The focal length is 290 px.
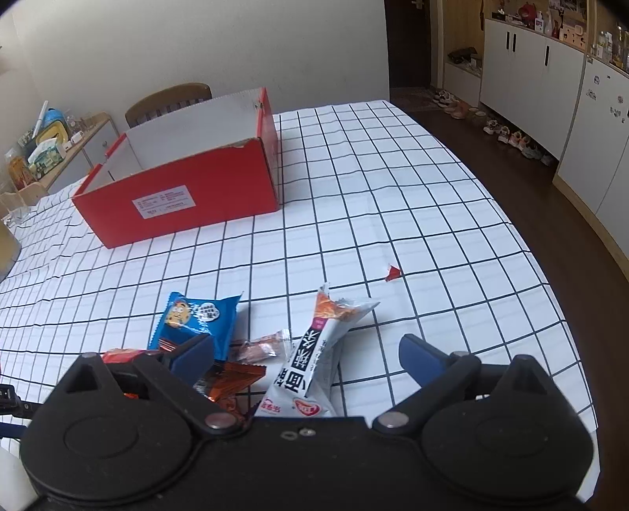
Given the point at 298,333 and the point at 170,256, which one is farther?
the point at 170,256

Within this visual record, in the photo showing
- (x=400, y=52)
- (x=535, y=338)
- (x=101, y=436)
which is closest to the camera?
(x=101, y=436)

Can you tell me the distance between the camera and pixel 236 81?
3.292 ft

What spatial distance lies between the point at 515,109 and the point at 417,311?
7.247 feet

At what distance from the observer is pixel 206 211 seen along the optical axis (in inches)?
13.30

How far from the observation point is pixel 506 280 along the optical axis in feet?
0.80

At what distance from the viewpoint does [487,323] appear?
0.22 m

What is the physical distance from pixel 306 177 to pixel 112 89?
3.807 ft

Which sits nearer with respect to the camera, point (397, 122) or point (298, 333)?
point (298, 333)

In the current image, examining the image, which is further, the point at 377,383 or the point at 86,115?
the point at 86,115

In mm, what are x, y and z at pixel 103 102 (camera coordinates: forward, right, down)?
(895, -904, -732)

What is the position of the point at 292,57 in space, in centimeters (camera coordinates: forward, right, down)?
(96.0, -6.3, -85.3)

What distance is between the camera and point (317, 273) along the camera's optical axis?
28.5cm

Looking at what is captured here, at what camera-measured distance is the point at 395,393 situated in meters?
0.20

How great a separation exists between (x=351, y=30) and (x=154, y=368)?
1.30m

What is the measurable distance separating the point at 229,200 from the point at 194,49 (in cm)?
101.0

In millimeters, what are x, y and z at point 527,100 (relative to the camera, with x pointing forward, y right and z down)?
(1317, 1495, -1144)

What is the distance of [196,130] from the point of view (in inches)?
17.29

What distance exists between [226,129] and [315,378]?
1.426ft

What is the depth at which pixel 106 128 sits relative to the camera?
0.93 meters

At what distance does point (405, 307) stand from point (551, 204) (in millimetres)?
1761

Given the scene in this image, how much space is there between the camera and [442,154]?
392 mm

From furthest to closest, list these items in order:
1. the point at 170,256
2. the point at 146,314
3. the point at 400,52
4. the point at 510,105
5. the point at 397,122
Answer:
the point at 400,52
the point at 510,105
the point at 397,122
the point at 170,256
the point at 146,314
